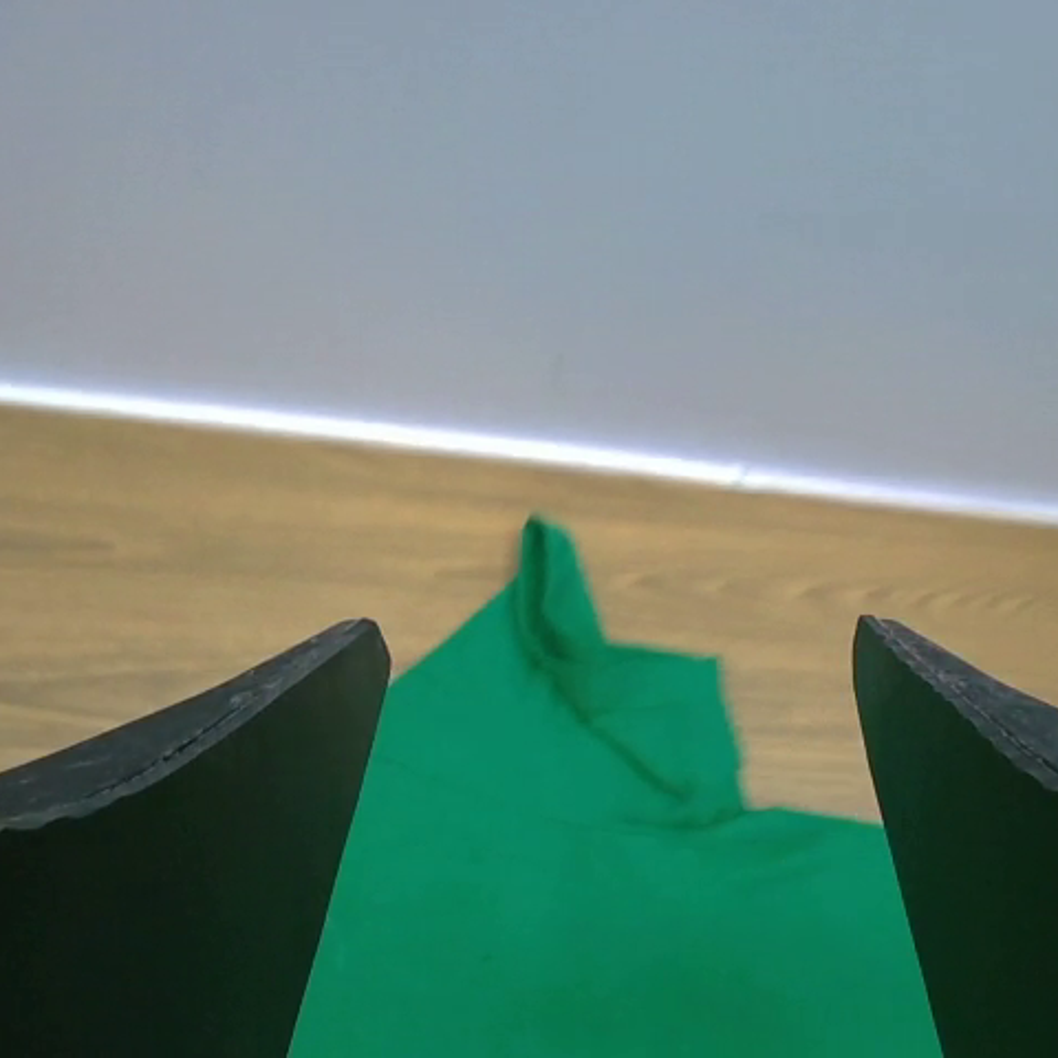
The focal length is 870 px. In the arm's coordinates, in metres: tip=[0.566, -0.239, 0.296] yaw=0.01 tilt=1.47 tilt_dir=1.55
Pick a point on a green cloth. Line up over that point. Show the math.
Green cloth: at (565, 882)
Where the gripper would land: (493, 907)
Offset right in the image ≈ 0.030 m
Offset up in the image ≈ 0.012 m
Image right, in the arm's axes = (cos(yaw), sin(yaw)) = (cos(0.01), sin(0.01)) = (1.000, 0.010)
Image up, in the arm's axes = (-sin(yaw), cos(yaw)) = (-0.010, 1.000)
Move = offset right * image right + offset up * image up = 0.030 * (1.000, 0.010) + 0.012 * (-0.010, 1.000) = (0.030, 0.012) m
New position = tip + move = (0.566, -0.239) + (0.030, 0.012) = (0.596, -0.227) m
Distance to move = sqrt(0.030^2 + 0.012^2) = 0.032 m
Already lined up (within 0.02 m)? 0.032 >= 0.02, so no
